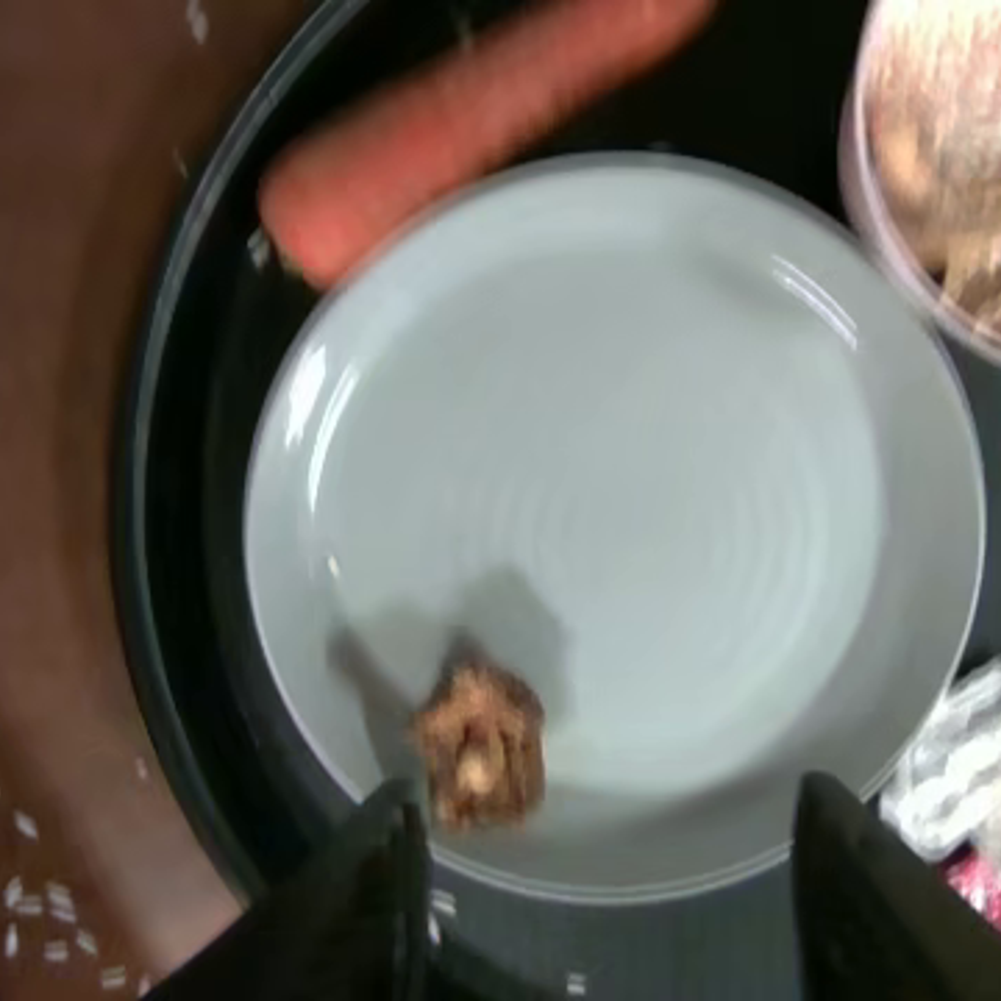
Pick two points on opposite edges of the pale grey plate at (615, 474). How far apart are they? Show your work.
Physical size ≈ 18.9 cm
Edge pixels: (267, 401), (919, 713)
Size in pixels = √((919 - 267)² + (713 - 401)²) = 723 px
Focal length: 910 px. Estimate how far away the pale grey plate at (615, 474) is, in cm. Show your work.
Depth = focal length × physical size / size in pixels = 910 × 18.9 / 723 = 23.8 cm
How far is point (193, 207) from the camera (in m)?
0.211
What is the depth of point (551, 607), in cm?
24.6
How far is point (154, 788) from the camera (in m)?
0.247
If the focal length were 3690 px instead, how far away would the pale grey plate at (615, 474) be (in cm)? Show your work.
Depth = focal length × physical size / size in pixels = 3690 × 18.9 / 723 = 96.5 cm
